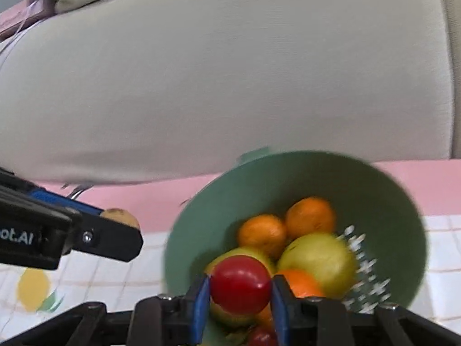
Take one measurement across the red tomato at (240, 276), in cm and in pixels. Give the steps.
Actual span ≈ 2.3 cm
Edges: (238, 315), (242, 256)
Span in the image = √((242 - 238)² + (315 - 256)²) = 59 px
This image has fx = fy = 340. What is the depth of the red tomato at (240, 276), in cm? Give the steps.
Depth = focal length × actual span / span in the image = 340 × 2.3 / 59 = 13.3 cm
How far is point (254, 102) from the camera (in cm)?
40.5
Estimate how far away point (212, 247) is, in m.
0.302
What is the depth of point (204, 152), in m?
0.441
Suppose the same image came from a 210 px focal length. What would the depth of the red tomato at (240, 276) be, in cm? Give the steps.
Depth = focal length × actual span / span in the image = 210 × 2.3 / 59 = 8.2 cm
